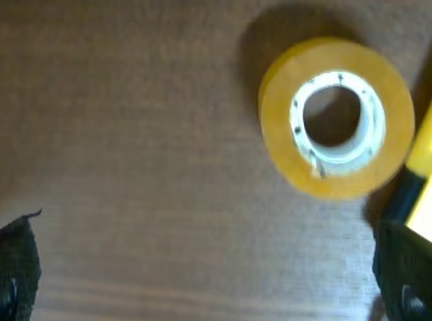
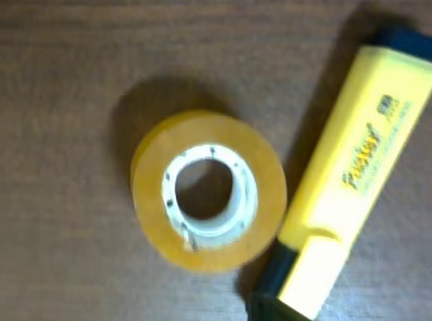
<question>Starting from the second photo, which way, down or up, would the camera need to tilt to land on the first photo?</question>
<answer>Down.</answer>
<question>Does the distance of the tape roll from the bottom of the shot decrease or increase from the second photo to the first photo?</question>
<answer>Increase.</answer>
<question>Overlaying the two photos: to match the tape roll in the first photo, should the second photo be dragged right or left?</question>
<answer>Right.</answer>
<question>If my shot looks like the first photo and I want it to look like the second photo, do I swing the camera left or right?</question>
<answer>Right.</answer>
